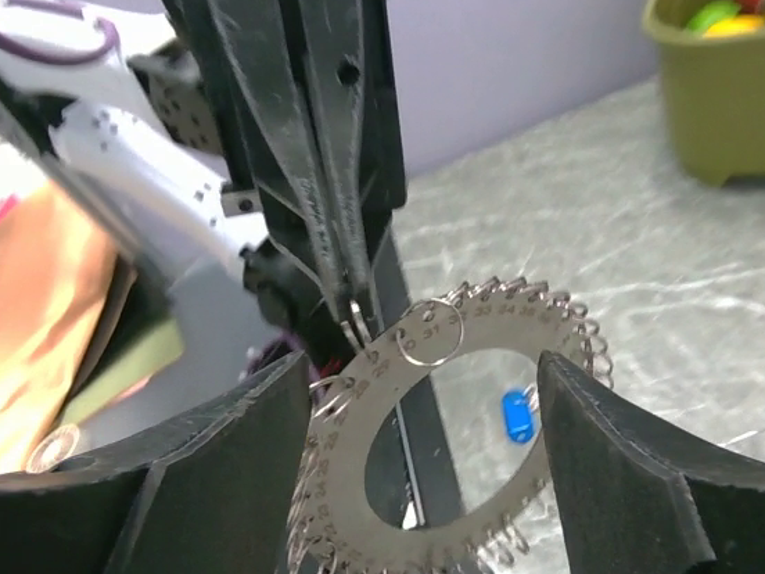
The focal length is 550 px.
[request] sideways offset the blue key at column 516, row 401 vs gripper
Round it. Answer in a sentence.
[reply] To be in line with the blue key at column 516, row 401, the fingertips should slide 7 cm right.
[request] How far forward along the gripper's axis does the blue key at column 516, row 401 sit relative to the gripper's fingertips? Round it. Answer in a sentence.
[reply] Counting only the direction the gripper points, the blue key at column 516, row 401 is ahead of the jaw tips by 14 cm.
